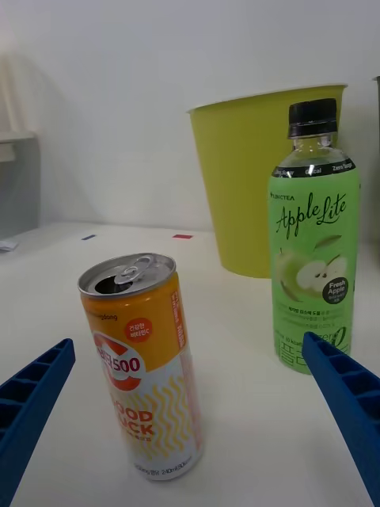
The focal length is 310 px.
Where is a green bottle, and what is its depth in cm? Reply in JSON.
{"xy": [313, 203], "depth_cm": 20.2}
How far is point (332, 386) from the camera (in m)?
0.116
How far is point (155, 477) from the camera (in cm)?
18.5
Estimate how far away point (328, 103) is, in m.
0.198
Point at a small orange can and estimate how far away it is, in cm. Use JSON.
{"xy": [136, 319], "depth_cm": 14.4}
